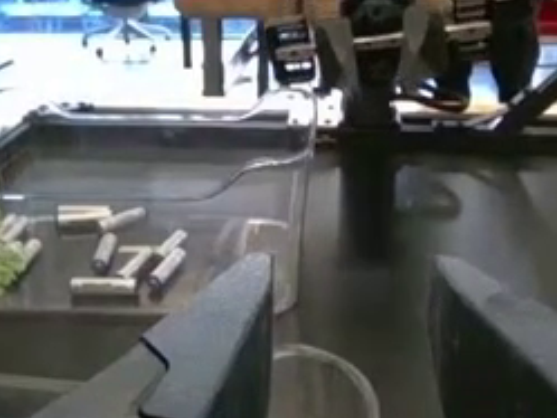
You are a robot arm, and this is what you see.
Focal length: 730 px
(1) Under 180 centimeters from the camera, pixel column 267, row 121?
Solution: yes
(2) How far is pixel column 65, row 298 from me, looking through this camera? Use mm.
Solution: Looks like 463 millimeters.
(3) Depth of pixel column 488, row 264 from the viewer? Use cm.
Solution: Somewhere near 48.2 centimeters.
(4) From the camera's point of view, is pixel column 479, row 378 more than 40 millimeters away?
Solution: yes
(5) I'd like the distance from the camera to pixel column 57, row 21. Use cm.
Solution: It's 318.8 centimeters away.
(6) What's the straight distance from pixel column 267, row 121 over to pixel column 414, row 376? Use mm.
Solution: roughly 429 millimeters
